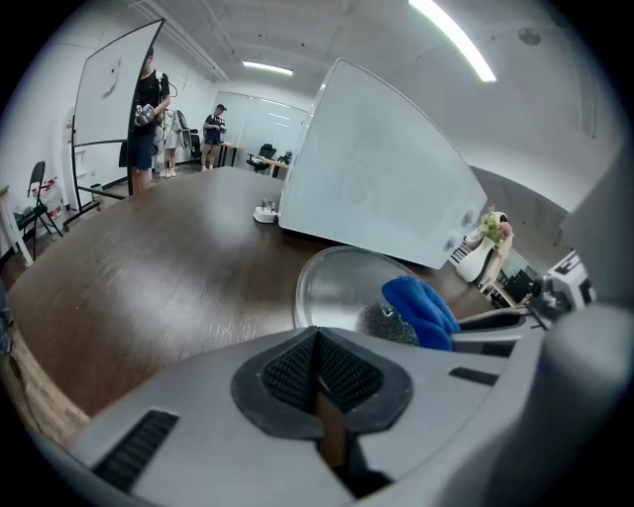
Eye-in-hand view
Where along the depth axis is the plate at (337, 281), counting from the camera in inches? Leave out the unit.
7
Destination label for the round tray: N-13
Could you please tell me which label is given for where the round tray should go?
N-13
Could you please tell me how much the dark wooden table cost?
I'm sorry, but I can't tell the table's price from a photo.
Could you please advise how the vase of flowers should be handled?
Gently, keeping it upright.
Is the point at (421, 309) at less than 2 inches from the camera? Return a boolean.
false
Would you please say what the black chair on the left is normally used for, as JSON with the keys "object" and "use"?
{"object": "chair", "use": "sitting on"}
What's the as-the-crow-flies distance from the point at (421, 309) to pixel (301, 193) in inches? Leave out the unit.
8
